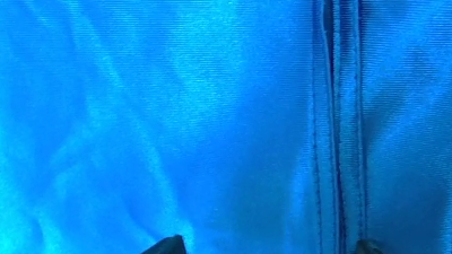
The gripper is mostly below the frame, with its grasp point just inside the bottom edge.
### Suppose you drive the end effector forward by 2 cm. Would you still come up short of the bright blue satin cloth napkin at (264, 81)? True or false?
True.

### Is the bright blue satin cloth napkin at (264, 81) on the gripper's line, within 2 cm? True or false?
False.

